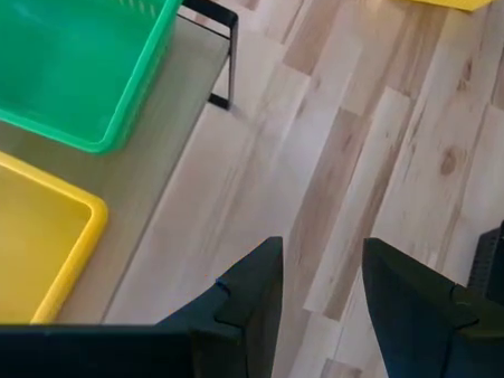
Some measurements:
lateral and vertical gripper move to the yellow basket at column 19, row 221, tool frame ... 19 centimetres left / 4 centimetres down
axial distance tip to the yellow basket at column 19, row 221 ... 11 centimetres
